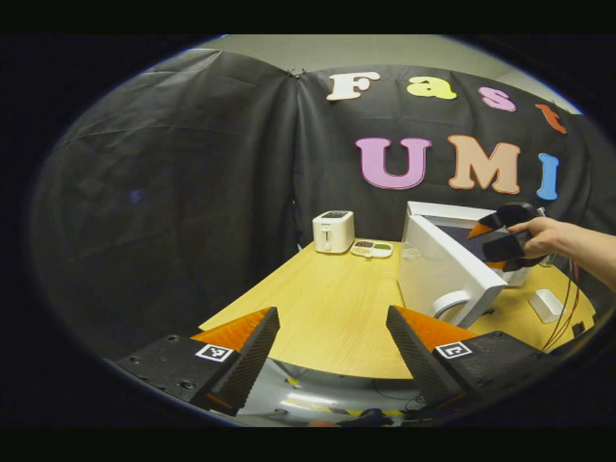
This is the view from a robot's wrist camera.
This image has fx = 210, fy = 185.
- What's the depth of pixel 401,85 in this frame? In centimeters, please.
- around 57.2 cm
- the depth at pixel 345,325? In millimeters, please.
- around 382 mm
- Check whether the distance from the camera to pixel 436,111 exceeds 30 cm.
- yes
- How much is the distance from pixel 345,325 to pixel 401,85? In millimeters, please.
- around 974 mm
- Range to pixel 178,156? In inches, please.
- around 20.4 in
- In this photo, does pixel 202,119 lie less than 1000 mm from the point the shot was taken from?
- yes
